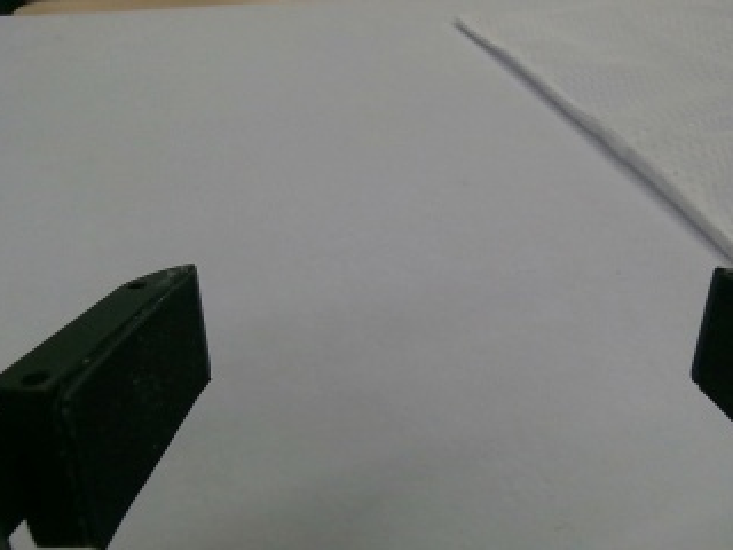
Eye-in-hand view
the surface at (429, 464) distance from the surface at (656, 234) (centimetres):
16.2
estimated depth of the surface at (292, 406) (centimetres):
16.7
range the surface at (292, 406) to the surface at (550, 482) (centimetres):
8.6
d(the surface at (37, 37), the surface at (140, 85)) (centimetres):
10.4
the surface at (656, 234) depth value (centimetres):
23.0
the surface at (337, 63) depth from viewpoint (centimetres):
34.5
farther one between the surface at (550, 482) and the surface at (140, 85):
surface at (140, 85)
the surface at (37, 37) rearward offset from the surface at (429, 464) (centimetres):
19.6
